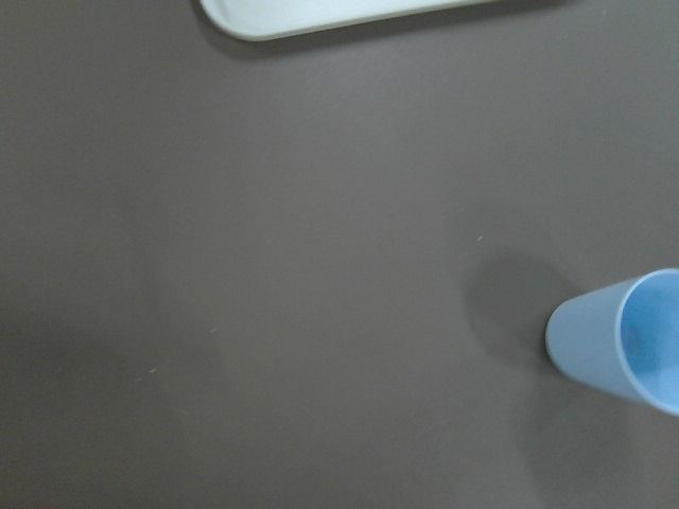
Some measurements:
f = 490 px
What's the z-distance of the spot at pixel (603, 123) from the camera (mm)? It's about 361 mm away.
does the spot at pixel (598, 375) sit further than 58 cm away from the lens no
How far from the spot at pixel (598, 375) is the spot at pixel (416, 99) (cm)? approx 21.0 cm
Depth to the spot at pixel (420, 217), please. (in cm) I'd say 32.9 cm.
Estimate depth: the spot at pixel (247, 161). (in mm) Somewhere near 317 mm.
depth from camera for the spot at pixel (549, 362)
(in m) It's 0.327 m away.
